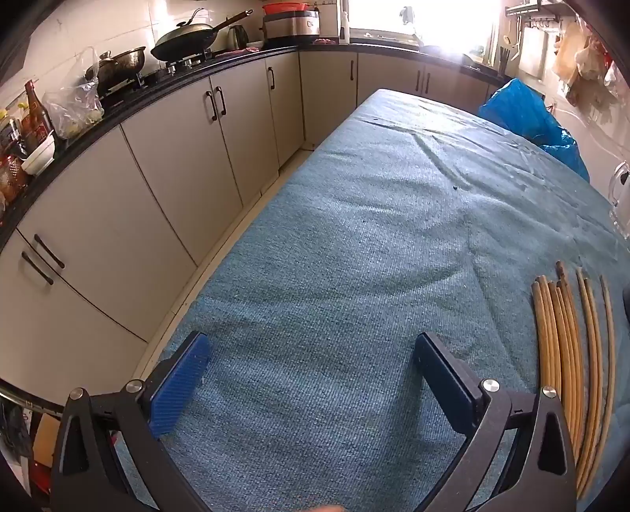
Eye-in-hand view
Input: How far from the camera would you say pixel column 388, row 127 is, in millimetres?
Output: 258 mm
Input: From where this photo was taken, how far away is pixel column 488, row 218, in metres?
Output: 0.163 m
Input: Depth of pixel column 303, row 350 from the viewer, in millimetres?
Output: 109 mm
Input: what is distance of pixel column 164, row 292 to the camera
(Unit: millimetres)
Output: 803 mm
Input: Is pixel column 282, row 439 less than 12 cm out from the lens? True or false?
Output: true
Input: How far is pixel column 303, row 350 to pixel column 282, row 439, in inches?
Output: 1.7 in
